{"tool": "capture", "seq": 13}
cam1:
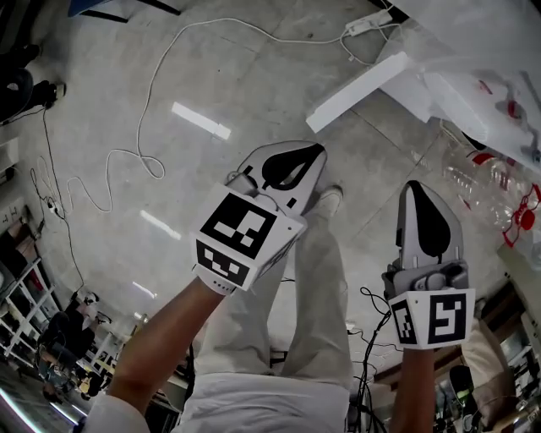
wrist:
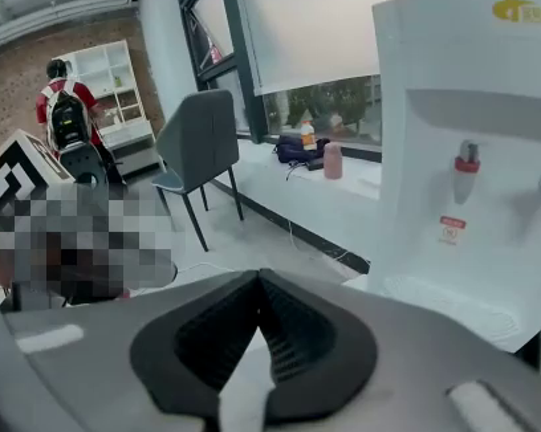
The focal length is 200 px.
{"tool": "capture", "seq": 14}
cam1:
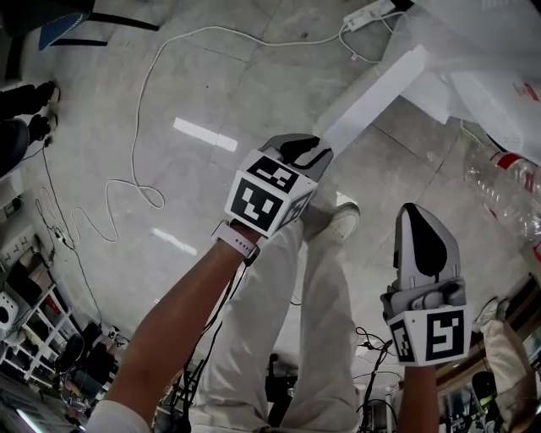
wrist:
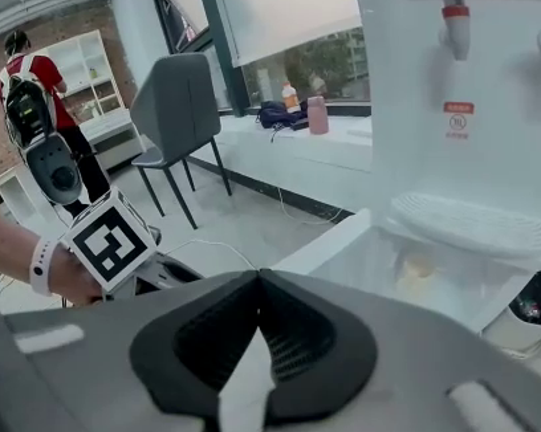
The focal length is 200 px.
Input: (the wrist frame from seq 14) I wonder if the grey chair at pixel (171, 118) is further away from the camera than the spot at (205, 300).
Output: Yes
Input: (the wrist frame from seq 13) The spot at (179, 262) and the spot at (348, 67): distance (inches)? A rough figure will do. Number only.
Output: 53
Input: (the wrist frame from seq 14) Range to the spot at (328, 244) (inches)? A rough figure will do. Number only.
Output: 12
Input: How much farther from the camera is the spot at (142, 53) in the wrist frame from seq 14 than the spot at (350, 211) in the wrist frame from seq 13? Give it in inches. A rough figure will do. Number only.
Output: 26
